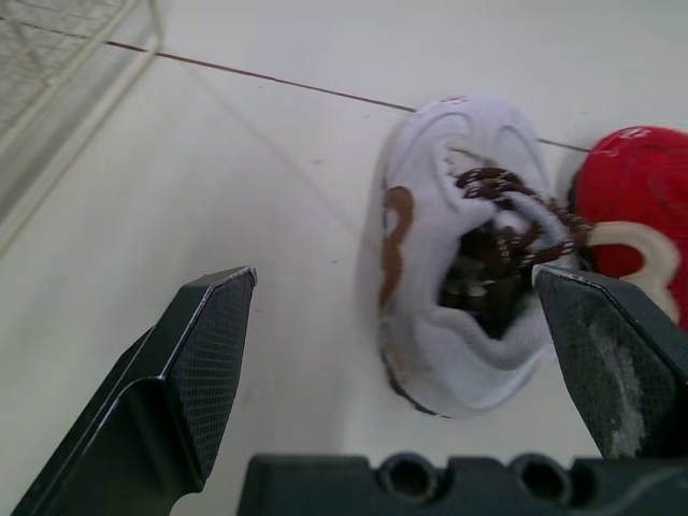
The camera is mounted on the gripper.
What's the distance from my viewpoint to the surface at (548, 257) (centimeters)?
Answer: 14.3 cm
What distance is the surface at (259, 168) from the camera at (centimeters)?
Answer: 21.5 cm
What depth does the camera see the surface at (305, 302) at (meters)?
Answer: 0.186 m
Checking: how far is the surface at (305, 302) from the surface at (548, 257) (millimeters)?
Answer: 99 mm
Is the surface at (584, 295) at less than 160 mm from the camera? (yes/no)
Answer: yes
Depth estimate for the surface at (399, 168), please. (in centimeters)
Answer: 19.7 cm
